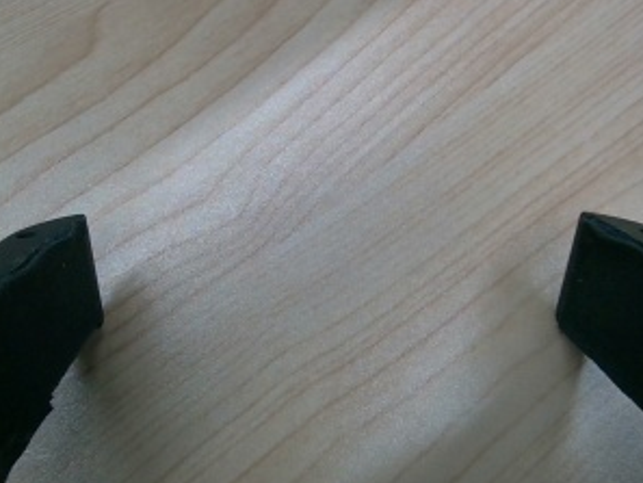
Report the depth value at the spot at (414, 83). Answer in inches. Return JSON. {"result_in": 4.8}
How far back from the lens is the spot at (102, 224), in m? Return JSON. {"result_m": 0.103}
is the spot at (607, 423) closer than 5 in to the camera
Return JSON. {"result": true}
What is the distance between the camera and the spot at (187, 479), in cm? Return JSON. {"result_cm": 8.5}
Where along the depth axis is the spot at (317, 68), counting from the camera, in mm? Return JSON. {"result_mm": 123}
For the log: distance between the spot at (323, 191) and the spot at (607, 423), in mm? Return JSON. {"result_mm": 74}
